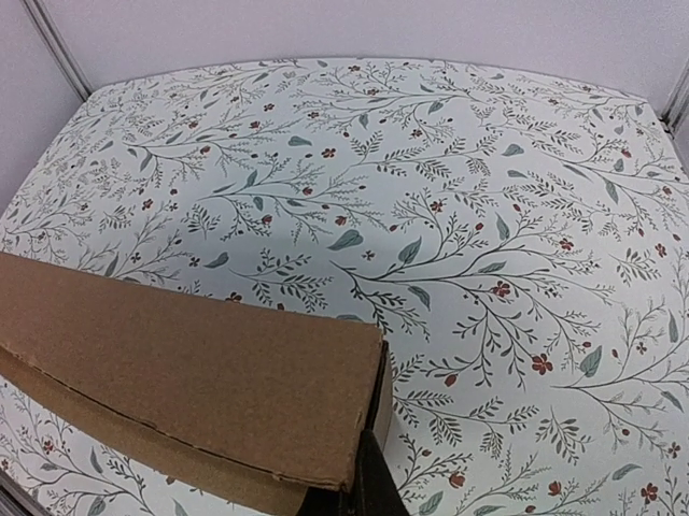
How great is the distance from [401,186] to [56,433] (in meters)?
0.456

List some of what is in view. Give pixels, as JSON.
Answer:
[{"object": "box", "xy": [183, 376]}]

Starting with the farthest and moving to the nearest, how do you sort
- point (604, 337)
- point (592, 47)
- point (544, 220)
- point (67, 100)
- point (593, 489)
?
point (67, 100) → point (592, 47) → point (544, 220) → point (604, 337) → point (593, 489)

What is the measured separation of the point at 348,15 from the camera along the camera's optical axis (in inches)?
18.50

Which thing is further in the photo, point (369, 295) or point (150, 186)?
point (150, 186)

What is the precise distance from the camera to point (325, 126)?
1.448 feet

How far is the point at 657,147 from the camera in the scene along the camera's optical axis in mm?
374

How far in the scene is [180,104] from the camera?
52.5 cm

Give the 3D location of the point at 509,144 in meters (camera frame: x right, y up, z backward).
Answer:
(0.195, 0.133, -0.394)

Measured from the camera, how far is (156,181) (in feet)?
1.422

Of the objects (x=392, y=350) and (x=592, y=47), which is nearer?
(x=392, y=350)

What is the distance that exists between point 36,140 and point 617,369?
1.010 metres

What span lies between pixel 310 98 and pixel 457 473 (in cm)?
47.3

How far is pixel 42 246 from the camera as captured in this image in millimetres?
408

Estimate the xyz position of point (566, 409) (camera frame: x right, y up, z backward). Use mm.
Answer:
(179, -124, -242)

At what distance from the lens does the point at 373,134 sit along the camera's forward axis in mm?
423

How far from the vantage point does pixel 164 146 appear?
0.470 m

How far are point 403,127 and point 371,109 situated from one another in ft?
0.182
